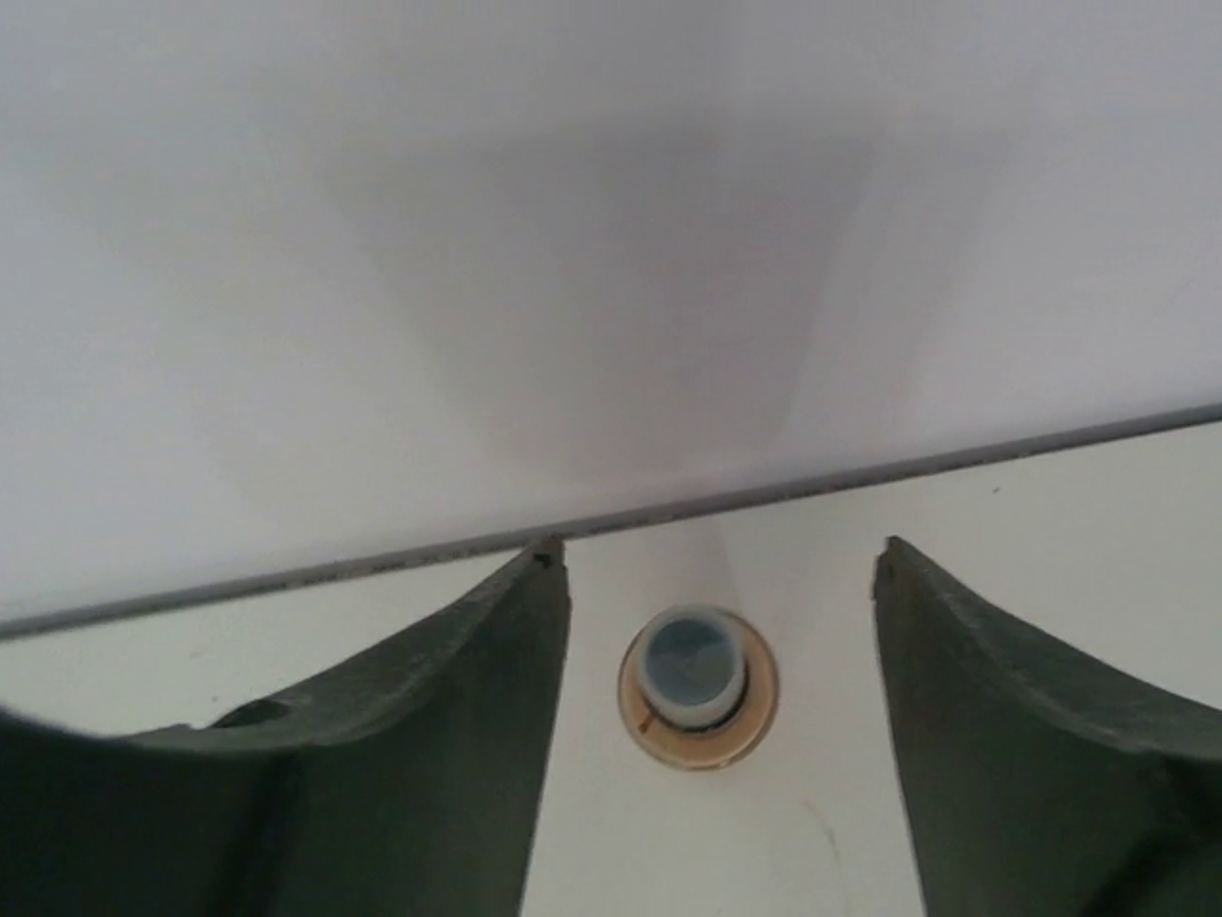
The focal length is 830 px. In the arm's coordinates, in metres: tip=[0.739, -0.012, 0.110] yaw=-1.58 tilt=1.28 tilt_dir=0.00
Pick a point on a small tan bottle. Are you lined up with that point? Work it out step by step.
Small tan bottle: pixel (697, 684)
Where the gripper would land if lowered straight down: (728, 642)
Error right in the picture ≈ -0.005 m
Error up in the picture ≈ -0.022 m
Picture right, in the arm's axes = (cos(yaw), sin(yaw)) = (cos(-1.58), sin(-1.58)) = (-0.009, -1.000)
Picture up, in the arm's axes = (-sin(yaw), cos(yaw)) = (1.000, -0.009)
Move = error right * picture right + error up * picture up = -0.005 * (-0.009, -1.000) + (-0.022) * (1.000, -0.009) = (-0.022, 0.005) m
Goal = tip + move = (0.739, -0.012) + (-0.022, 0.005) = (0.717, -0.007) m
Length of the move = sqrt((-0.022)^2 + 0.005^2) = 0.023 m
Lined up (within 0.02 m)? 0.023 >= 0.02, so no
